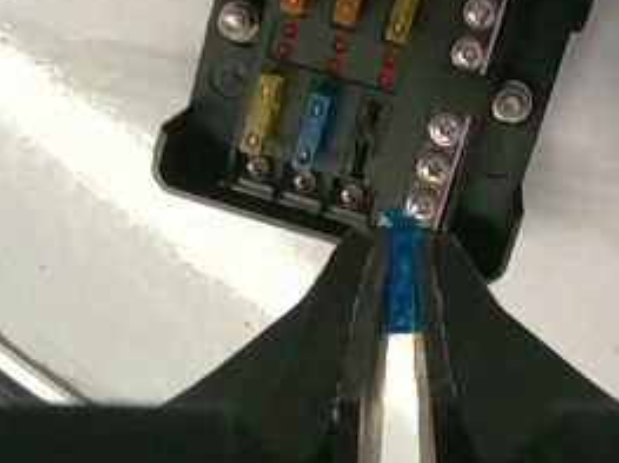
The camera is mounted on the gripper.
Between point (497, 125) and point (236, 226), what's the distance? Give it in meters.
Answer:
0.081m.
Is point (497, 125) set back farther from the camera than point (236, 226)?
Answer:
No.
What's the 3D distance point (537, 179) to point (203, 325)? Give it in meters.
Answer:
0.104m.
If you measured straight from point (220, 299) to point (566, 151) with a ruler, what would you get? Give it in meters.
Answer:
0.106m.
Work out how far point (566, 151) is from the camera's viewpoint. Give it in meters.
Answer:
0.240m.
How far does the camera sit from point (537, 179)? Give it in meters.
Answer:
0.244m.
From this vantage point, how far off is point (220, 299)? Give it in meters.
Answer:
0.270m.
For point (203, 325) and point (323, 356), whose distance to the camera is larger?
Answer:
Point (203, 325).
